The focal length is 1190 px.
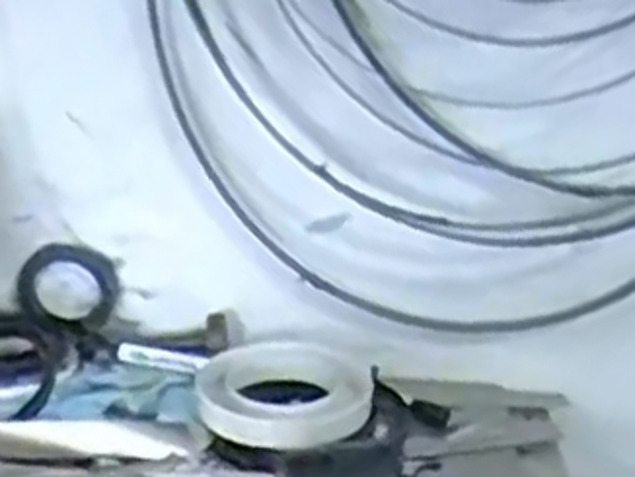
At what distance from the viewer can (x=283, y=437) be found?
0.905m

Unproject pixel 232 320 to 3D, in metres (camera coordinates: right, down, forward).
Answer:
(-0.076, 0.073, 1.067)

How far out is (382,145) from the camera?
3.221 ft

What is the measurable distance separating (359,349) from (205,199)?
0.644 ft

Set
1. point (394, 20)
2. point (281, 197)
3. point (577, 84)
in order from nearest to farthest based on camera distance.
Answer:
1. point (394, 20)
2. point (281, 197)
3. point (577, 84)

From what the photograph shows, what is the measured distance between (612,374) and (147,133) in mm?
577

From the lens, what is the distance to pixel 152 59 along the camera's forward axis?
95.3 cm

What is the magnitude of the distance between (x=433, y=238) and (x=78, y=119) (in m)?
0.314

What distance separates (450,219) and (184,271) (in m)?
0.238

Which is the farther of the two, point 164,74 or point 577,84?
point 577,84

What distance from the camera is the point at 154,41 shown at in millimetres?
947

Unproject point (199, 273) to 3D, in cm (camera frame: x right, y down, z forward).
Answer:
(-10.2, 3.1, 104.4)

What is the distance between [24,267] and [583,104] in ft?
1.799

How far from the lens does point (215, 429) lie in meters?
0.923

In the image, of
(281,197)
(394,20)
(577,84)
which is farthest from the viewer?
(577,84)

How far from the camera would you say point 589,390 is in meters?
1.261

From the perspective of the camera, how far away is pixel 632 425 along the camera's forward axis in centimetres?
129.9

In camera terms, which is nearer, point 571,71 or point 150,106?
point 150,106

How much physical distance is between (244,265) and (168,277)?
0.234 ft

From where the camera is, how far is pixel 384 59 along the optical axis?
95.8cm

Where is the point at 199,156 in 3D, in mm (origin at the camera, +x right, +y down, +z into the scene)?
(-96, -66, 987)

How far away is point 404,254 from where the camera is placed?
105.5 cm
